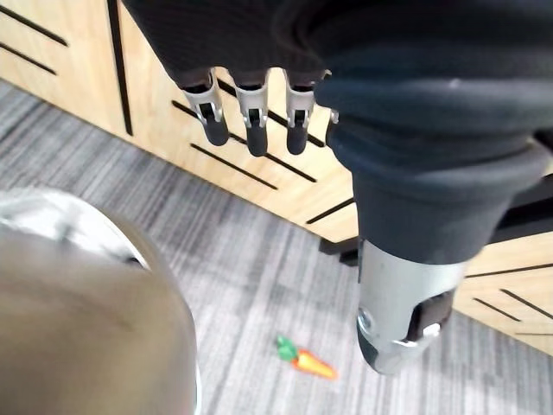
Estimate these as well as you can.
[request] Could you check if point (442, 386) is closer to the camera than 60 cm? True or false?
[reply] false
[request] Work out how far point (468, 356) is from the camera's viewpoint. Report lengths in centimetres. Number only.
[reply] 95.1
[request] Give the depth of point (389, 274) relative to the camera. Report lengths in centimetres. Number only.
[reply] 8.7
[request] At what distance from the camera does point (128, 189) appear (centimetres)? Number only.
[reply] 68.4
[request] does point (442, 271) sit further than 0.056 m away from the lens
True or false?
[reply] true
